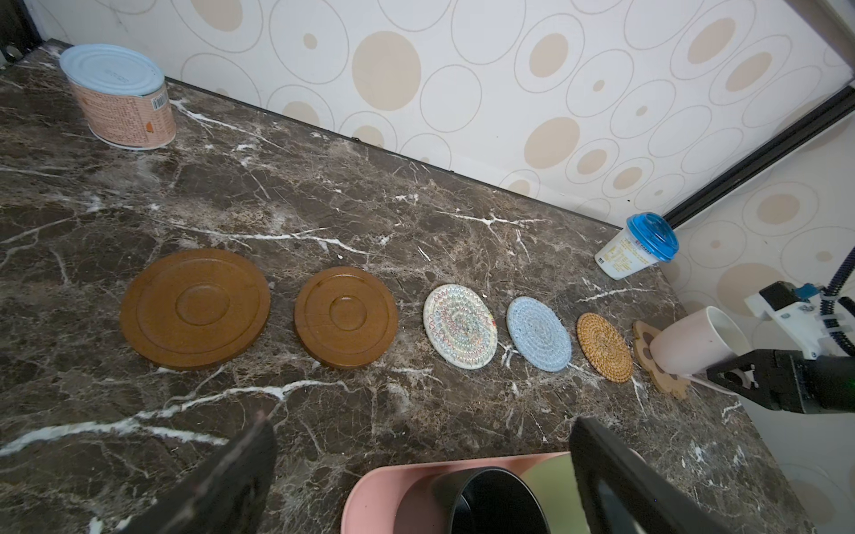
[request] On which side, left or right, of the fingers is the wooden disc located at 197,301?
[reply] From what I can see, left.
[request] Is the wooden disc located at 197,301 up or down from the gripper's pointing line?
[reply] Shift down.
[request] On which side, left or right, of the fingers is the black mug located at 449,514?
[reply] From what I can see, right.
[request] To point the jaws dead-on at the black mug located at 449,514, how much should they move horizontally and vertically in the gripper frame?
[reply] Move the gripper 1.6 cm to the right and 12.2 cm down.
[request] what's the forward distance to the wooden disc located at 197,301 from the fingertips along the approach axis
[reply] 16.5 cm ahead.
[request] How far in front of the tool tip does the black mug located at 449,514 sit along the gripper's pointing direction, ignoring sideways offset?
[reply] It's 3.7 cm.
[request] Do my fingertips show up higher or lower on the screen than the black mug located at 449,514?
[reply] In the photo, the fingertips appear higher than the black mug located at 449,514.
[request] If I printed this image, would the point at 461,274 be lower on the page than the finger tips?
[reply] No.
